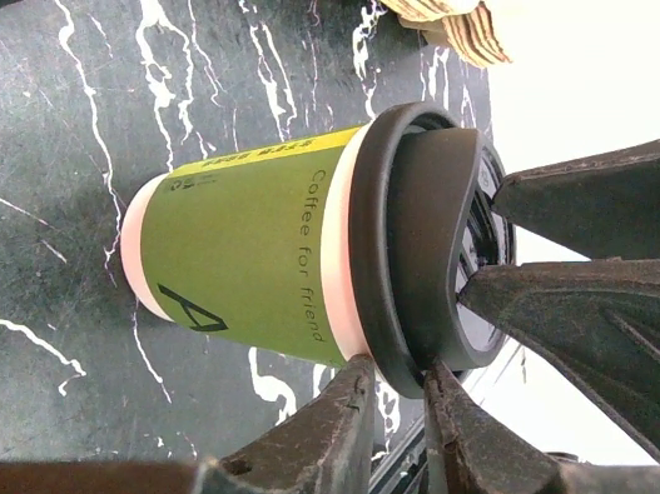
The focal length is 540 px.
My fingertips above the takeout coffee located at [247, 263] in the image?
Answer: No.
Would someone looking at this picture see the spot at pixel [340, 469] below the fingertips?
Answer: Yes.
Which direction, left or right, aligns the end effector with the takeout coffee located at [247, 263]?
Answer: For the takeout coffee located at [247, 263], it's left.
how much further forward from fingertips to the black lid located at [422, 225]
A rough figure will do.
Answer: That'd be 2 centimeters.
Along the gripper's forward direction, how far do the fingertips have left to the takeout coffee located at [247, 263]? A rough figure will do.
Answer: The takeout coffee located at [247, 263] is 2 centimeters ahead.
